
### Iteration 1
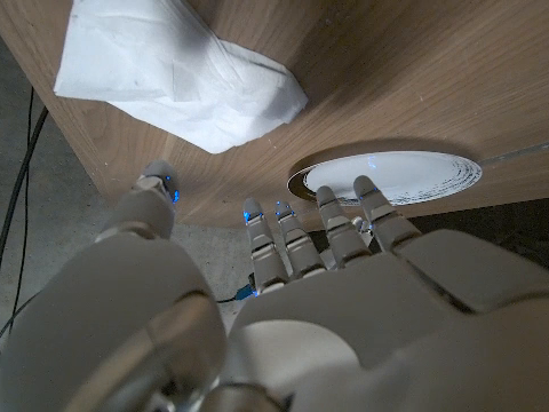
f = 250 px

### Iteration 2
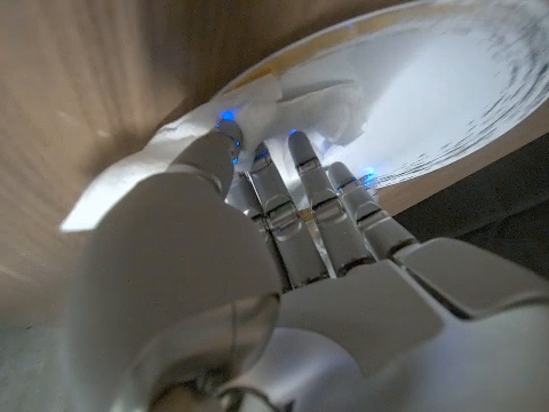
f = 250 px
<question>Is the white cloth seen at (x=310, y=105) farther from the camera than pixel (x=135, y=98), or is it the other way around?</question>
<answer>The white cloth seen at (x=310, y=105).</answer>
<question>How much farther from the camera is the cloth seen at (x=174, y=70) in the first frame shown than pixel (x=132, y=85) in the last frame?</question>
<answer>0.079 metres.</answer>
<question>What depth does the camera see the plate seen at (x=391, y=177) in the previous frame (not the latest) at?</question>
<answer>Approximately 0.394 metres.</answer>
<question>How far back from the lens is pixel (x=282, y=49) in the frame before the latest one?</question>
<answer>Approximately 0.170 metres.</answer>
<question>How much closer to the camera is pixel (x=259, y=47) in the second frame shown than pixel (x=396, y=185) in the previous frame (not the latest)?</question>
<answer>0.326 metres.</answer>
